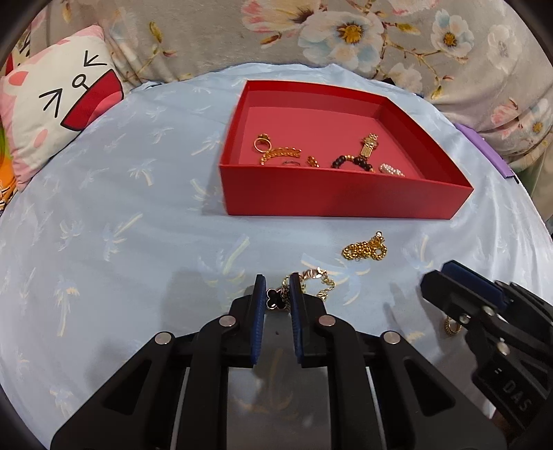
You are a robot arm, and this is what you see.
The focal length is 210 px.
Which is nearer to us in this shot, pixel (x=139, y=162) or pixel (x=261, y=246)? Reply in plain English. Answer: Of the two, pixel (x=139, y=162) and pixel (x=261, y=246), the one nearest the camera is pixel (x=261, y=246).
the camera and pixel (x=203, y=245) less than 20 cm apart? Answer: Yes.
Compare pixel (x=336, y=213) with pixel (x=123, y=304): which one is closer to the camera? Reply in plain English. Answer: Of pixel (x=336, y=213) and pixel (x=123, y=304), the one in front from the camera's view is pixel (x=123, y=304).
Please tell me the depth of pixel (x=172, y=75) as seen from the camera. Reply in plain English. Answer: Measured from the camera, pixel (x=172, y=75) is 41.5 cm away.
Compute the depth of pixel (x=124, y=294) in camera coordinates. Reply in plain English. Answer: Pixel (x=124, y=294) lies at roughly 11.8 cm from the camera.
